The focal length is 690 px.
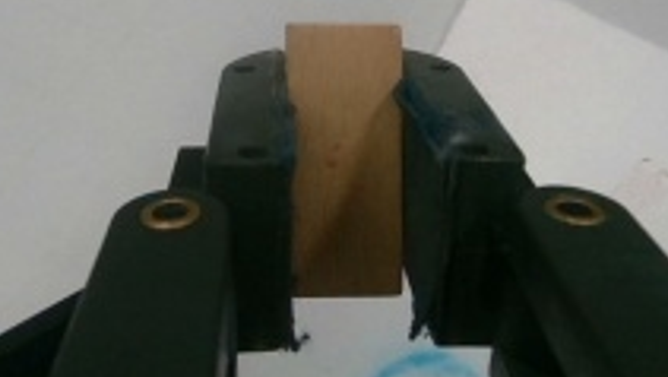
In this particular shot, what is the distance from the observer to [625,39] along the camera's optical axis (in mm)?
241

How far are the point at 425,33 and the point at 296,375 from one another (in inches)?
4.89

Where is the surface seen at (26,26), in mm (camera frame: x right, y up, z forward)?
(-114, 60, 247)

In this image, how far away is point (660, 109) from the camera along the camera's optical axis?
23.2cm

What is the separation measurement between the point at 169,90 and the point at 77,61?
0.04 metres

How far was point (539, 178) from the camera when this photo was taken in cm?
22.4

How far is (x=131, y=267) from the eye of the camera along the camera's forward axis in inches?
2.65

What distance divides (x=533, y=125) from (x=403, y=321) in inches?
3.10

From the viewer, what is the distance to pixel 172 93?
0.777 ft

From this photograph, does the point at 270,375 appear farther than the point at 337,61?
Yes

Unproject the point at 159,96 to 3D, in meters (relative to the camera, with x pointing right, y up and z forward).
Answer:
(-0.061, 0.032, 0.237)

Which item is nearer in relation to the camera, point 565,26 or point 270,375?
point 270,375

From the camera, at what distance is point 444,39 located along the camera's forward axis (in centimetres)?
24.2

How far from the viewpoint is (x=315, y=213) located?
0.10m

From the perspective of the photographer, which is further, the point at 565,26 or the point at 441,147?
the point at 565,26

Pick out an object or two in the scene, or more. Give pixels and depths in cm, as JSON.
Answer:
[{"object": "wooden block", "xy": [346, 156], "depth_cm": 10.1}]

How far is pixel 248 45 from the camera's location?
24.3 centimetres

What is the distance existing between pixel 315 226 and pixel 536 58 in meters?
0.16
